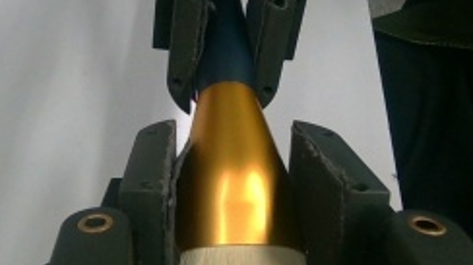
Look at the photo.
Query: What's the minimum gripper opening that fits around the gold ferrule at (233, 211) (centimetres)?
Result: 2.0 centimetres
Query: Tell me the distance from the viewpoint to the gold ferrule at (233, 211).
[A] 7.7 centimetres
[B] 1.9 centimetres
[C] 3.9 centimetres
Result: A
